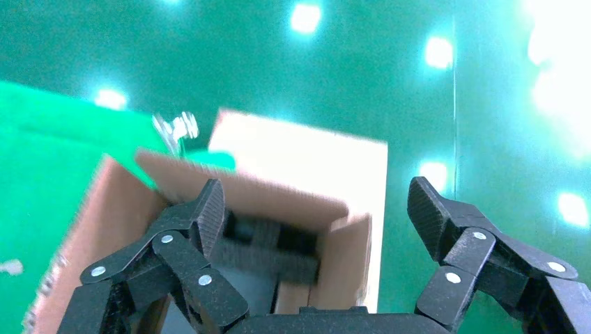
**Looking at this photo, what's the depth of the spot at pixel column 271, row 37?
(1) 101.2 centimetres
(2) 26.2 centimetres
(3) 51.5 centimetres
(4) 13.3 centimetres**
(3)

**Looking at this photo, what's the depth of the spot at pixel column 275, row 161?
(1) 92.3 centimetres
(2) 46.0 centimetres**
(2)

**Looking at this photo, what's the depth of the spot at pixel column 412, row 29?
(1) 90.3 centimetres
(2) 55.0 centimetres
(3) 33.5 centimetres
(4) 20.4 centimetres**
(2)

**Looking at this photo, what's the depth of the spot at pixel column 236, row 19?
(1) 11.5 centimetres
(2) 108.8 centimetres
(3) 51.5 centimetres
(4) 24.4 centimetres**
(3)

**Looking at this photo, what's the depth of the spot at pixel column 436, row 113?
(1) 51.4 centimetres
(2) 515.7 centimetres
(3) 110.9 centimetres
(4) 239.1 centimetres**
(1)

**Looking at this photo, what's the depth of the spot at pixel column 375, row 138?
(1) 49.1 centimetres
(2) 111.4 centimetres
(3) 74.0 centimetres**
(1)

